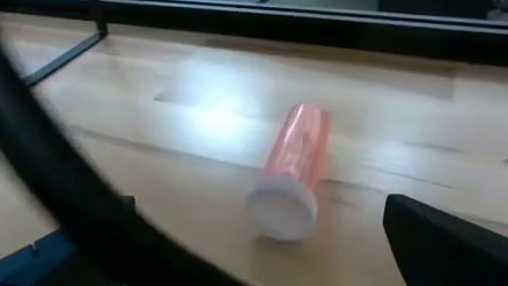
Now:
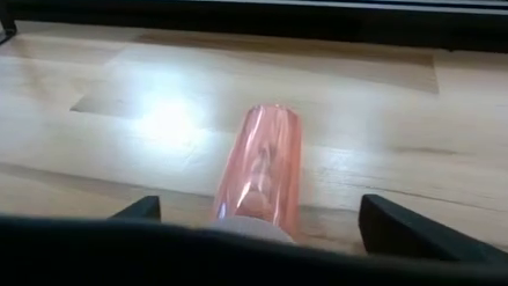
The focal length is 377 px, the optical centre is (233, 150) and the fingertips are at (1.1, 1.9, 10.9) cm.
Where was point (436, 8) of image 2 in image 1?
[461, 27]
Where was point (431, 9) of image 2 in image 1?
[455, 28]
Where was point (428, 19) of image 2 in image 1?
[452, 36]
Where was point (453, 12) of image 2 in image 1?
[473, 31]
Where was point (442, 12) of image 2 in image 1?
[464, 31]
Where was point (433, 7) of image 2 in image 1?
[458, 26]
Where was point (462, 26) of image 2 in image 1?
[482, 43]
